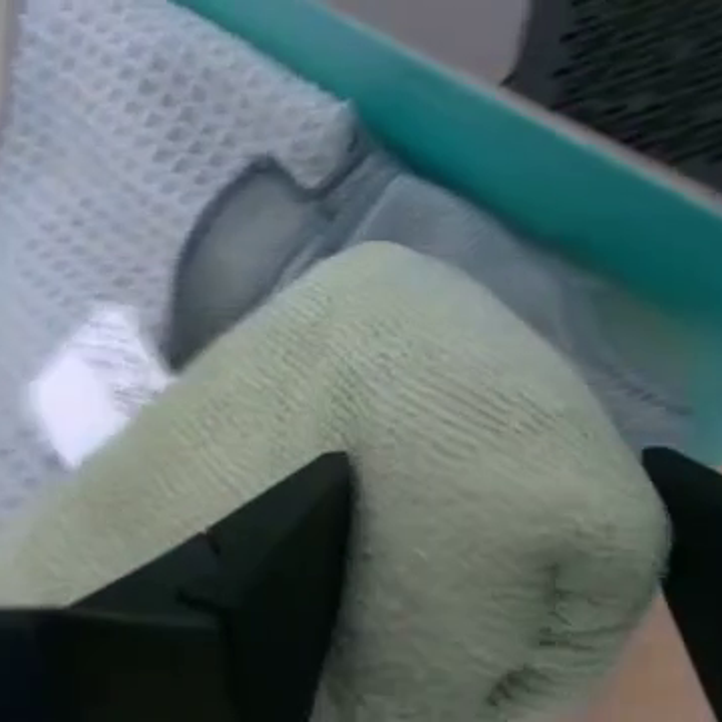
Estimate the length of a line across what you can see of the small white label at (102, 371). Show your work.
Actual size ≈ 3.9 cm
Edge pixels: (38, 432), (142, 334)
Apparent size = √((142 - 38)² + (432 - 334)²) = 143 px
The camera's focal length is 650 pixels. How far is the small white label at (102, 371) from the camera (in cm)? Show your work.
Depth = focal length × actual size / apparent size = 650 × 3.9 / 143 = 17.7 cm
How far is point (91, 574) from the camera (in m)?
0.12
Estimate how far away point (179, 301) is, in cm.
18.7
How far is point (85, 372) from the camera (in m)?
0.19
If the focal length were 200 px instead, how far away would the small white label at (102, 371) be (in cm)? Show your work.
Depth = focal length × actual size / apparent size = 200 × 3.9 / 143 = 5.5 cm
